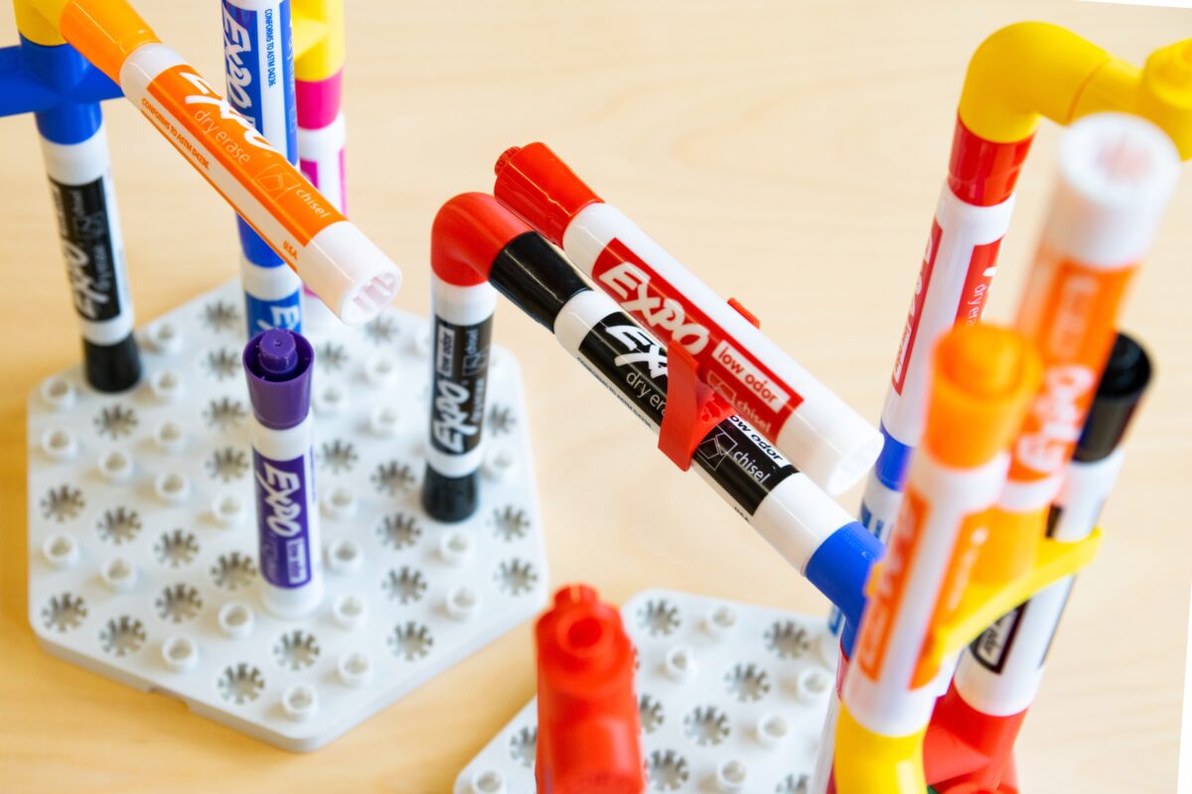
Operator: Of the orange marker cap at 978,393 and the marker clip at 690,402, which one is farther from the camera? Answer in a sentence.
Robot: Out of the marker clip at 690,402 and the orange marker cap at 978,393, the one further from the camera is the marker clip.
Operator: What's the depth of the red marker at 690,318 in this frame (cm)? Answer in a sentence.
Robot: The red marker at 690,318 lies at roughly 64.9 centimetres from the camera.
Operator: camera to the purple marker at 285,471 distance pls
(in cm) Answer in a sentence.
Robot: The camera is separated from the purple marker at 285,471 by 72.9 centimetres.
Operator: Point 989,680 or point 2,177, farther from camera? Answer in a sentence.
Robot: Comparing point 989,680 with point 2,177, the object at greater depth is point 2,177.
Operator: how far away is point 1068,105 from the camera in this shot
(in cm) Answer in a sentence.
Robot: In this image, the depth of point 1068,105 is roughly 63.4 centimetres.
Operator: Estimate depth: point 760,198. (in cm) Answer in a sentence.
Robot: From the lens, point 760,198 is about 93.5 centimetres away.
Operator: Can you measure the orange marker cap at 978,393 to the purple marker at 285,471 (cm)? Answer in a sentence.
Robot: The purple marker at 285,471 lies at a distance from the orange marker cap at 978,393 of about 27.7 centimetres.
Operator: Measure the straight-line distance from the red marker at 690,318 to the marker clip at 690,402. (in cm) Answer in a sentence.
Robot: The 3D distance between the red marker at 690,318 and the marker clip at 690,402 comes to 2.5 centimetres.
